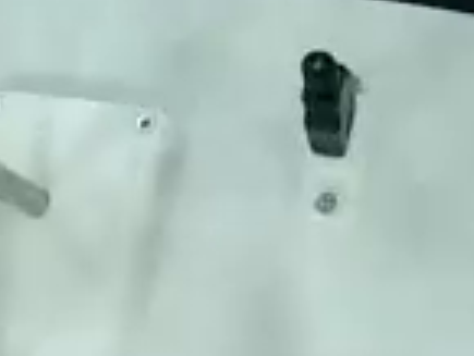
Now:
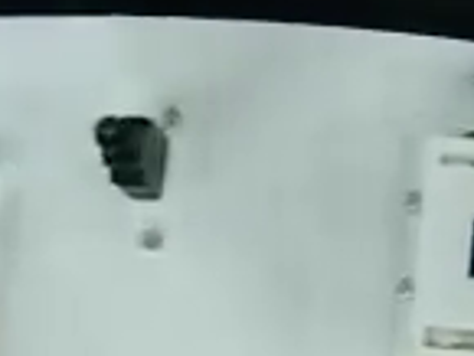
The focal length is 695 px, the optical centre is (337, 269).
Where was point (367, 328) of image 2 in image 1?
out of view
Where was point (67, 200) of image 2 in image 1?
[237, 155]
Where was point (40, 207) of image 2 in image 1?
[207, 159]
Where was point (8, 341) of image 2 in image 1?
[153, 293]
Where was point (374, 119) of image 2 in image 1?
out of view
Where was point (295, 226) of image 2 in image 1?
[471, 207]
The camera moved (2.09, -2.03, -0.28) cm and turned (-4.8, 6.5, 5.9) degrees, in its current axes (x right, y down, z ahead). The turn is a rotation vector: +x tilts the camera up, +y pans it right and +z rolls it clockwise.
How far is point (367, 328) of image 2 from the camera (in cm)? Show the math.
Match in image 1: out of view, so can't triangulate
Estimated depth ≈ 16.3 cm
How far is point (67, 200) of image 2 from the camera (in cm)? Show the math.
Match in image 1: (237, 155)
Lens distortion: too large to triangulate
Estimated depth ≈ 16.6 cm
